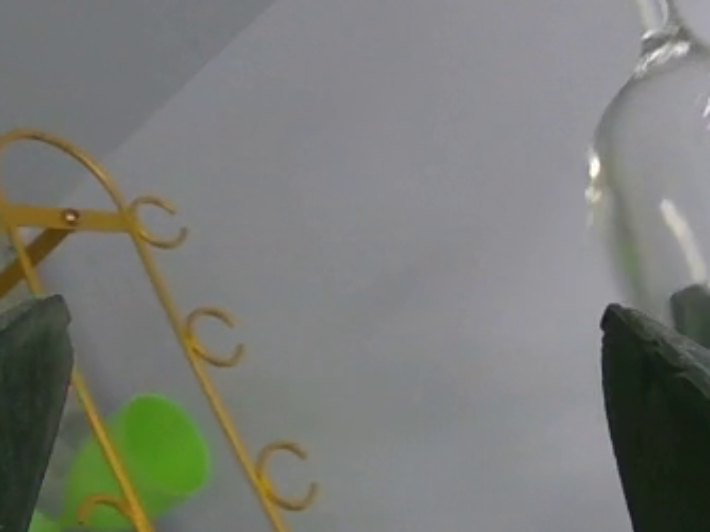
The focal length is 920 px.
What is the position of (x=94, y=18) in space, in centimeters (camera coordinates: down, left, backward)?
(-20.8, 21.8, -75.7)

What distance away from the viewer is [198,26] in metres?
0.838

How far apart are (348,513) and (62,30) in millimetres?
478

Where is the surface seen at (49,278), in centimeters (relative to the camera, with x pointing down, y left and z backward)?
(1.2, 32.5, -98.2)

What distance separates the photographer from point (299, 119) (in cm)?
84.6

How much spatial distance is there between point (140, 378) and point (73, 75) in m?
0.305

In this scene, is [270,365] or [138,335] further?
[138,335]

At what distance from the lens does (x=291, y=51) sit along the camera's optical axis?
33.58 inches

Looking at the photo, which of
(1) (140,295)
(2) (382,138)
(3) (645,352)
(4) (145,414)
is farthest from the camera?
(1) (140,295)

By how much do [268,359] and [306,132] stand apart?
8.35 inches

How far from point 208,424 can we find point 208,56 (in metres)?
0.356

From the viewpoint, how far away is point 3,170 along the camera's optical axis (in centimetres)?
87.4

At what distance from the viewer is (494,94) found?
2.489 ft

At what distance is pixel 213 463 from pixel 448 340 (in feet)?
0.877

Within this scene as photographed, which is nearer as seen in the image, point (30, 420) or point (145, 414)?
point (30, 420)

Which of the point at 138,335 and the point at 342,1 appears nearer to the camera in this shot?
the point at 342,1

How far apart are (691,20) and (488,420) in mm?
357

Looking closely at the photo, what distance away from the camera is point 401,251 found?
31.28 inches

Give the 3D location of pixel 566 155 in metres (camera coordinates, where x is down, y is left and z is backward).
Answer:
(-0.089, -0.171, -0.730)

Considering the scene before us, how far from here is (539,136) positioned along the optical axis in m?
0.741

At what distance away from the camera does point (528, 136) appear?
745 mm

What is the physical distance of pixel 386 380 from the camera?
798 mm

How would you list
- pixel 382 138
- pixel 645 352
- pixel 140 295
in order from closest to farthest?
pixel 645 352 → pixel 382 138 → pixel 140 295
